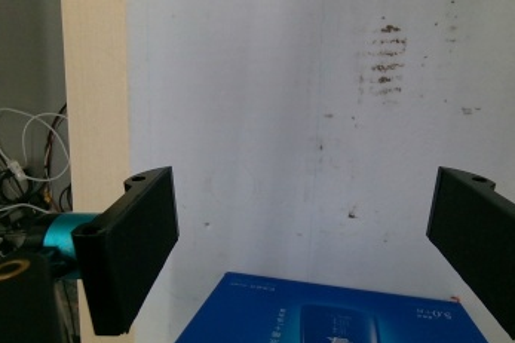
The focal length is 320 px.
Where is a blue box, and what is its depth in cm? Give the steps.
Pixel: (331, 318)
Opposite edges: (196, 314), (466, 314)
Apparent span = 466 − 196 = 270 px
Physical span ≈ 25.2 cm
Distance = focal length × physical span ÷ apparent span = 320 × 25.2 ÷ 270 = 29.9 cm
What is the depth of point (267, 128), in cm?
32.5
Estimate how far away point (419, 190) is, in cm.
31.2
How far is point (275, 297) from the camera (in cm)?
31.3
